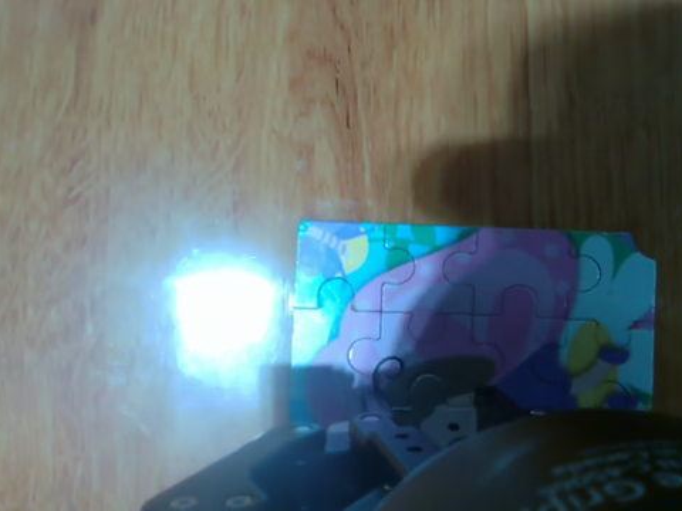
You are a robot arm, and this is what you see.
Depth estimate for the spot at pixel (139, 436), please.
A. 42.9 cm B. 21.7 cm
B.
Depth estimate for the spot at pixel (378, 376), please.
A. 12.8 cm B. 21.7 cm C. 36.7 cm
B.
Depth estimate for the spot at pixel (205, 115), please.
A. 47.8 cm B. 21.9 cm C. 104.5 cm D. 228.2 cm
B.
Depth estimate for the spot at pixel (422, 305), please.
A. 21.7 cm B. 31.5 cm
A.
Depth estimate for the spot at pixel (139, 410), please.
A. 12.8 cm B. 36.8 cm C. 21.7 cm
C.
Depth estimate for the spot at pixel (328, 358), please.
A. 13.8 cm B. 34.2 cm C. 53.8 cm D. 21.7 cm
D.
